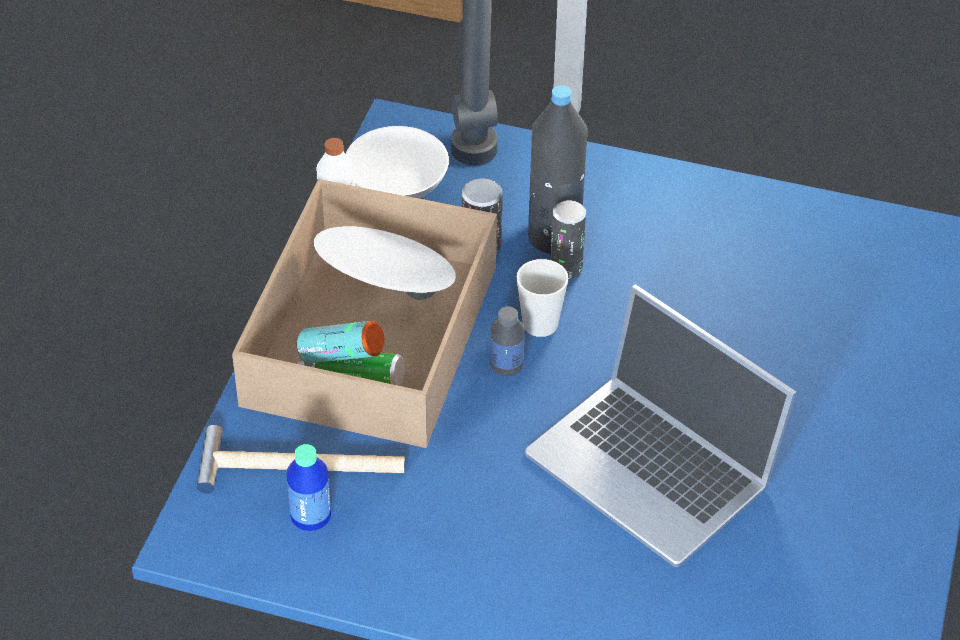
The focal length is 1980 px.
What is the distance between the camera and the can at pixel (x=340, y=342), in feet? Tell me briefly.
It's about 9.6 ft away.
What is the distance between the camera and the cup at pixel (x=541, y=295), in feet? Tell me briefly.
It's about 10.0 ft away.
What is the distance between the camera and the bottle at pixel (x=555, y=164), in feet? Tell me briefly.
It's about 10.2 ft away.
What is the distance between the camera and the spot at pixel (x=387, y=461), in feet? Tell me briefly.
It's about 9.6 ft away.
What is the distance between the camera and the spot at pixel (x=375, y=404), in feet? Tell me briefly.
It's about 9.6 ft away.
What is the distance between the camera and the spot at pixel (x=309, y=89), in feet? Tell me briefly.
It's about 14.9 ft away.
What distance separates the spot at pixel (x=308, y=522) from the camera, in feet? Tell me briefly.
About 9.4 ft from the camera.
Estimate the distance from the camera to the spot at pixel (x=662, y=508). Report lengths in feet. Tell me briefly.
The spot at pixel (x=662, y=508) sits about 9.5 ft away.
